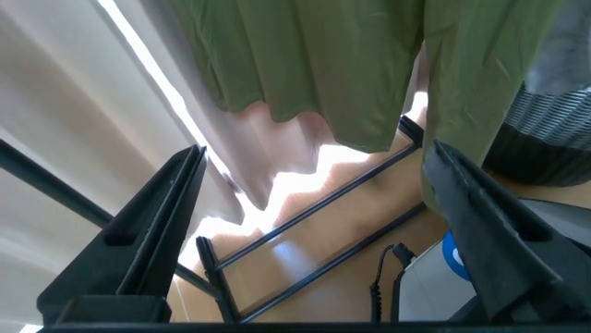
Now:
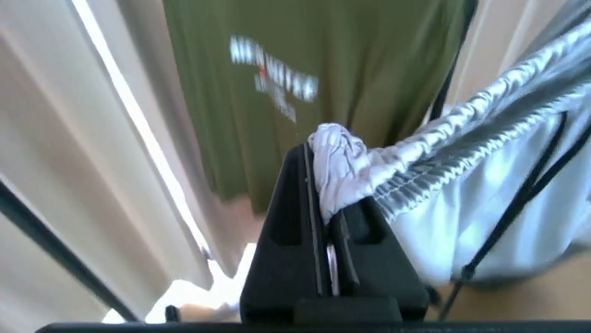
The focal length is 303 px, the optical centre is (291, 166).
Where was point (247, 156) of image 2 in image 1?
[253, 17]
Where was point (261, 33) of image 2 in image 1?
out of view
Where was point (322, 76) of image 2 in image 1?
out of view
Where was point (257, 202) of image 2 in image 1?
[276, 92]
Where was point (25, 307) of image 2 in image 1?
[42, 251]
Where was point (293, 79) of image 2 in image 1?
out of view
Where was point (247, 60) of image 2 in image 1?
out of view
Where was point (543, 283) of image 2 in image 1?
out of view
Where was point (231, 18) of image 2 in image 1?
out of view
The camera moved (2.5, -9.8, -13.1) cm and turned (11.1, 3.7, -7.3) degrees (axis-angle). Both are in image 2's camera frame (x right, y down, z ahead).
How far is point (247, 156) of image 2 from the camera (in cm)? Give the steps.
Match in image 1: (253, 17)
Lens distortion: small
With the camera's turn undone = (253, 17) rotated by (-11.1, -3.7, 7.3) degrees = (251, 79)
Disparity in y = 79 − 156 = -77 px
Pixels from centre = 79 − 166 = -87 px
Depth = (focal length × move down − pixels from centre × move ahead) ÷ disparity = (303 × (-9.8) − (-87) × (-13.1)) ÷ (-77) = (-2969.4 − 1139.7) ÷ (-77) = -4109.1 ÷ (-77) = 53.4 cm
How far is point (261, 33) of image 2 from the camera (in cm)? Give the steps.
Match in image 1: out of view, so can't triangulate
Estimated depth ≈ 35.9 cm
